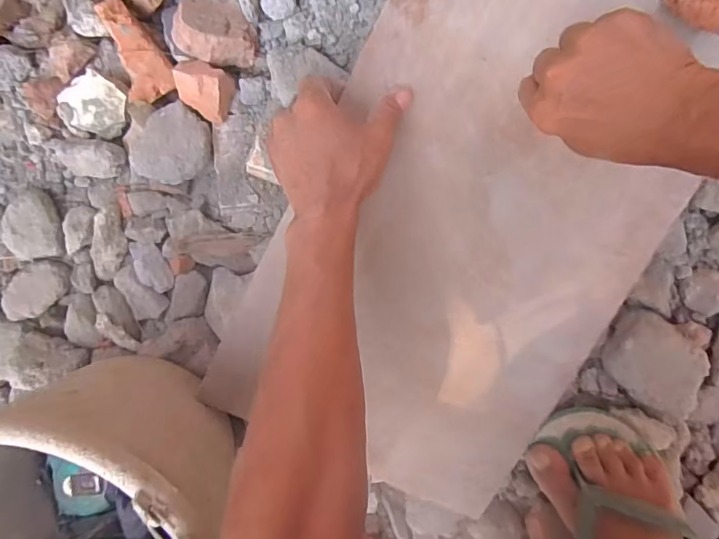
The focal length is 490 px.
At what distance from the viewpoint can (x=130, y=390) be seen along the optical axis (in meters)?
0.432

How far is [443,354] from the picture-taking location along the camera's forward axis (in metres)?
0.449

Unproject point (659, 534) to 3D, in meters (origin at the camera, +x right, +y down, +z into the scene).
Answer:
(0.262, 0.229, 0.441)

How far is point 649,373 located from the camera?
1.455 ft

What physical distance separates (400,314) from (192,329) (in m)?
0.213

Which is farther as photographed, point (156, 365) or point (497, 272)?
point (156, 365)

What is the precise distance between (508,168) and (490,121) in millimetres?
41

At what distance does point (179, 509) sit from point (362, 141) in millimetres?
259

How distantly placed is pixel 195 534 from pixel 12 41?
467mm

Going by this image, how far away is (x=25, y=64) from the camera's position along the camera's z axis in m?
0.472

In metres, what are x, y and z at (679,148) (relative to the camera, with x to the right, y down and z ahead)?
(0.170, -0.065, 0.250)

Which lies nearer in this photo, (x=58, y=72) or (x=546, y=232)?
(x=546, y=232)

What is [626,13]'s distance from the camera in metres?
0.267

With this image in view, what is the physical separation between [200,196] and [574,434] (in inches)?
16.97

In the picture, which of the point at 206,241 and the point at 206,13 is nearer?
the point at 206,13

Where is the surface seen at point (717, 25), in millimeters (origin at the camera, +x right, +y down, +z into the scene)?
(251, -171, 320)

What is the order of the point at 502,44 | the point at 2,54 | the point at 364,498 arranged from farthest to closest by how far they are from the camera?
the point at 2,54
the point at 502,44
the point at 364,498

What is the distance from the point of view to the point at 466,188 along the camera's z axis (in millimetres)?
398

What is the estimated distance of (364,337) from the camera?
43.1cm

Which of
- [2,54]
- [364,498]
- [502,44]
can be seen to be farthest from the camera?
[2,54]

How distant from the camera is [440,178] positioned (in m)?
0.396

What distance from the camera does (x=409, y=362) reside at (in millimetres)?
448

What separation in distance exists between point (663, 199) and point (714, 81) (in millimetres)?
189
